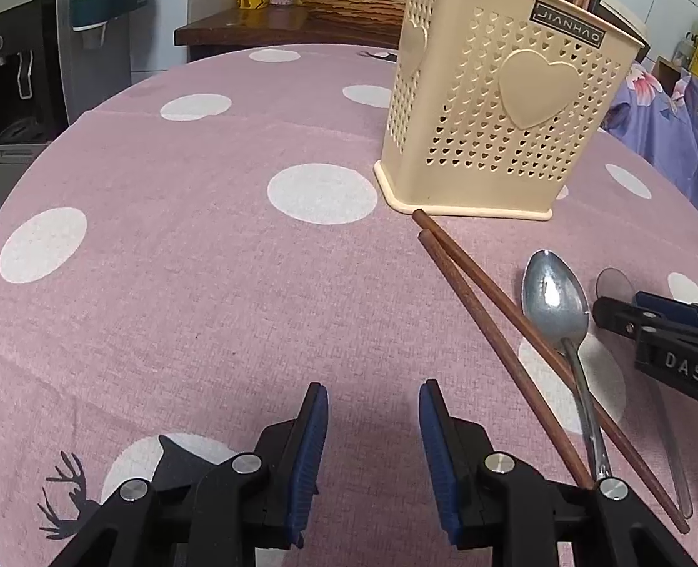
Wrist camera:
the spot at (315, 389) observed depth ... 11 cm
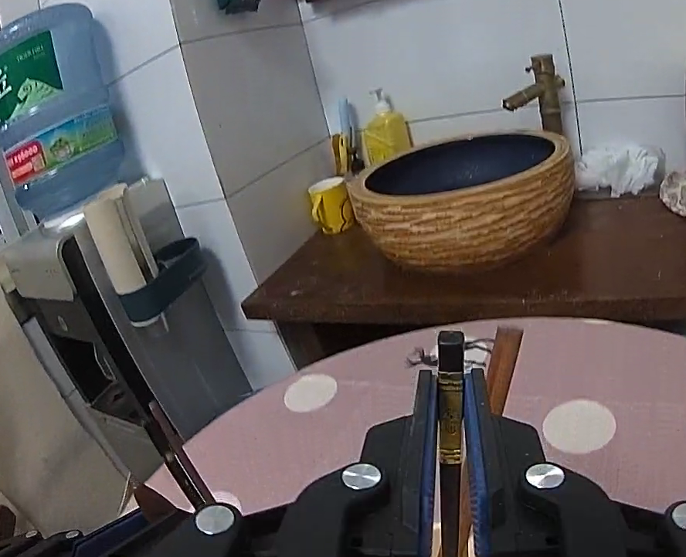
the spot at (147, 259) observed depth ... 77 cm
